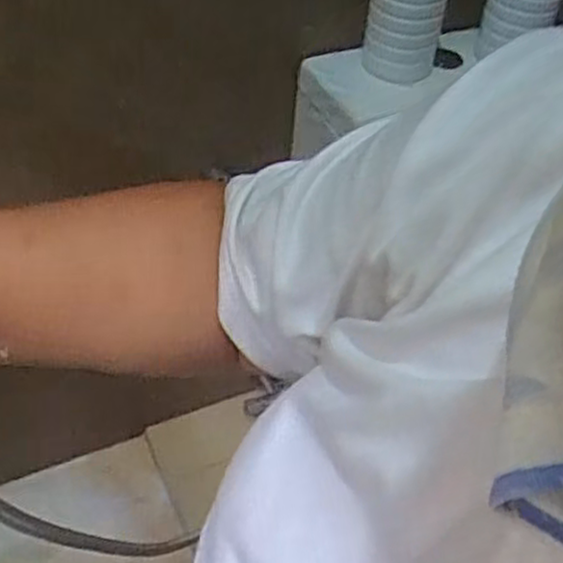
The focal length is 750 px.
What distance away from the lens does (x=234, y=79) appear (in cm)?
92.1

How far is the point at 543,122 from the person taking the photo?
239 millimetres

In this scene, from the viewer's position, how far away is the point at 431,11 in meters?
0.87

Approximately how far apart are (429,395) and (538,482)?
9.5 cm

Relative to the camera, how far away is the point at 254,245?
0.35 m

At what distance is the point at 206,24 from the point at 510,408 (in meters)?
0.69

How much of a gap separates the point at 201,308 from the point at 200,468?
1049 mm

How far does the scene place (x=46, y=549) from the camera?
1.31 m

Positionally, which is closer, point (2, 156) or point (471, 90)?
point (471, 90)

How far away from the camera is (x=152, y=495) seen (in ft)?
4.42

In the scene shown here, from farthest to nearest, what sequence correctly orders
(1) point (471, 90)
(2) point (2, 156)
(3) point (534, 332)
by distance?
(2) point (2, 156), (1) point (471, 90), (3) point (534, 332)

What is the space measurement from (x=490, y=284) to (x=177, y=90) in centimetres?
72.2

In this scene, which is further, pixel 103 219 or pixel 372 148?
pixel 103 219

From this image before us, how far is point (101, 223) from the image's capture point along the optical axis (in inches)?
14.30

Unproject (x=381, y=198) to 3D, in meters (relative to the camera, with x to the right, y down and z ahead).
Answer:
(0.037, -0.031, 0.279)

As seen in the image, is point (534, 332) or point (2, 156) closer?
point (534, 332)

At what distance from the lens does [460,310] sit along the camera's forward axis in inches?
9.23

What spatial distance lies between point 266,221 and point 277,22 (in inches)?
22.97

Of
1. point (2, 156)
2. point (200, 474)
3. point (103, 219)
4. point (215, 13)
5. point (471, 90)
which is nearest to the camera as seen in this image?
point (471, 90)

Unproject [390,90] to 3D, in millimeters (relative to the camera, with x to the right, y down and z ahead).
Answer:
(143, -250, 965)

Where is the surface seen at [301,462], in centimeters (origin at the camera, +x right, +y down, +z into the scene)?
(0.7, 6.5, 27.3)

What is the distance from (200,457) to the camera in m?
1.37

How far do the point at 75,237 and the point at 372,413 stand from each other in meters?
0.18
